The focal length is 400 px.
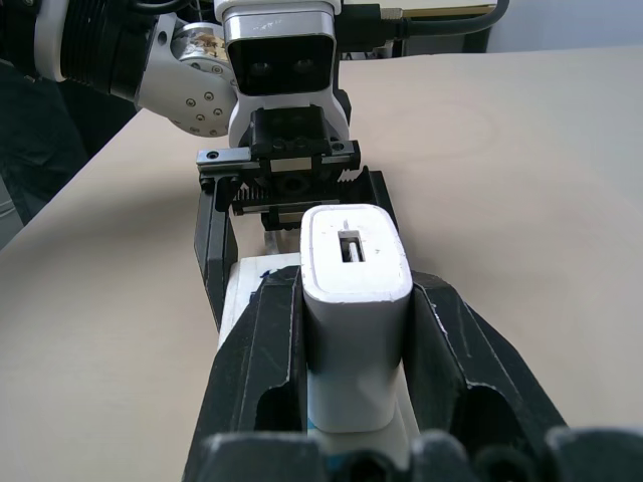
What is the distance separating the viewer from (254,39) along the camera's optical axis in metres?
0.14

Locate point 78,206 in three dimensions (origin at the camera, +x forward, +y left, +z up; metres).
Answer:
(0.300, 0.181, 0.026)

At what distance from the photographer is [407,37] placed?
177mm

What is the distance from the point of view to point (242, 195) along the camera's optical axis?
0.20m

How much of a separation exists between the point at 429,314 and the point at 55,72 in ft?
0.81

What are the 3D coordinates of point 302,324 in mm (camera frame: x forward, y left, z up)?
(75, 2, -16)

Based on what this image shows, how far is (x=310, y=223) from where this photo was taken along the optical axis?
3.93 inches

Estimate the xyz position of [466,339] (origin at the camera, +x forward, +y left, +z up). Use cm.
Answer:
(6.6, -2.5, -1.7)

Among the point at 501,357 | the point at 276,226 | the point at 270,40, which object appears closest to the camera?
the point at 501,357

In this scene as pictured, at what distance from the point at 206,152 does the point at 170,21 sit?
97 millimetres

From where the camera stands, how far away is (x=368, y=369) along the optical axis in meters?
0.09

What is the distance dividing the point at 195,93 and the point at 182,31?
3.6 cm

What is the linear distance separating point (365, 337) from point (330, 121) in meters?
0.14

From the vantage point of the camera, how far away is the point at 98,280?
0.758 ft

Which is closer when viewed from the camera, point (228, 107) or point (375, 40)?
point (375, 40)

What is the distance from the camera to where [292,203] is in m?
0.20

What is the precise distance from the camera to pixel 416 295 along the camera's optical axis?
3.14 inches

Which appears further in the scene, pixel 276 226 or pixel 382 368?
pixel 276 226

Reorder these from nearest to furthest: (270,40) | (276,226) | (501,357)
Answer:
(501,357) < (270,40) < (276,226)

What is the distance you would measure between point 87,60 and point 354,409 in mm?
228

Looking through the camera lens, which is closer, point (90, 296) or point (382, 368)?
point (382, 368)

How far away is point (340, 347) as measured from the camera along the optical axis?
0.268ft
